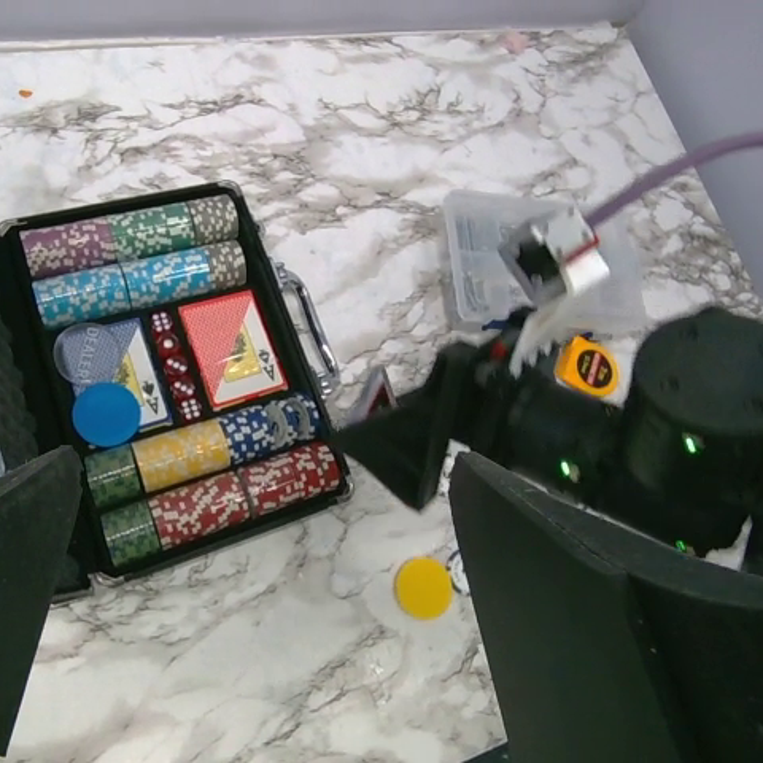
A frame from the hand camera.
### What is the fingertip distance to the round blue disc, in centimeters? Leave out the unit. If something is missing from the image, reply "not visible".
34.5

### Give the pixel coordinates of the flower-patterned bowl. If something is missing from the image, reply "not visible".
not visible

